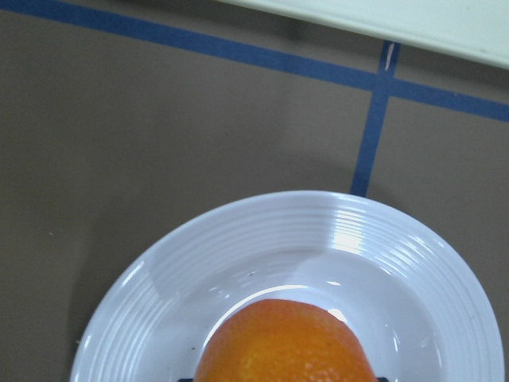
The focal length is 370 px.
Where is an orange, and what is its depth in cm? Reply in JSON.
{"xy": [276, 340], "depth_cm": 13.8}
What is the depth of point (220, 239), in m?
0.17
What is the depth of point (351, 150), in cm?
20.7
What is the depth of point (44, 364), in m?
0.20
